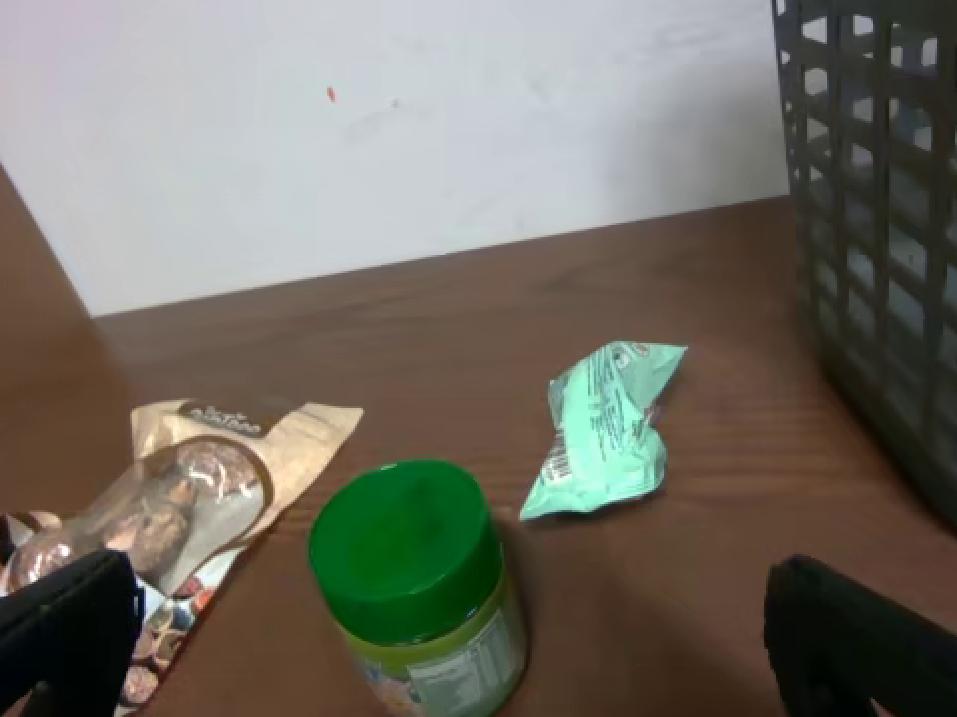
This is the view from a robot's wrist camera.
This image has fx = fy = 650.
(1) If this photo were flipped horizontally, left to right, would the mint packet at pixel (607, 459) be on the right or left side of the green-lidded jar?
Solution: left
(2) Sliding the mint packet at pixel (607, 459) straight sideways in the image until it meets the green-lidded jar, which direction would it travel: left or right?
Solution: left
